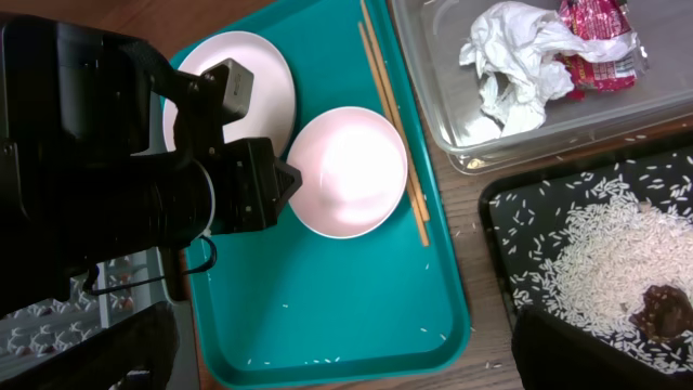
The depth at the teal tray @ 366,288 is thirty-six centimetres.
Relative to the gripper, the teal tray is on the right.
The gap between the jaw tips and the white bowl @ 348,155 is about twenty-eight centimetres.
